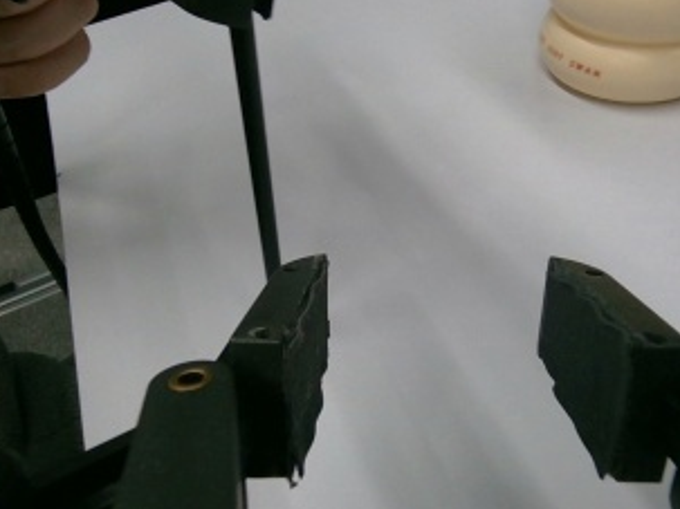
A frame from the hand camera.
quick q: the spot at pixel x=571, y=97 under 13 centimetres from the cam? no
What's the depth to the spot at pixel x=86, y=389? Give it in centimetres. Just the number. 20
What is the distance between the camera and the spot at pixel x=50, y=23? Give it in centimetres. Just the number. 17
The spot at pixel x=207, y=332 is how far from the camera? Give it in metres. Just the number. 0.21
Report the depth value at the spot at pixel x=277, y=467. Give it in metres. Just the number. 0.08
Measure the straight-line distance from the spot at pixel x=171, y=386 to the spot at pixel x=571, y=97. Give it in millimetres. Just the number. 264
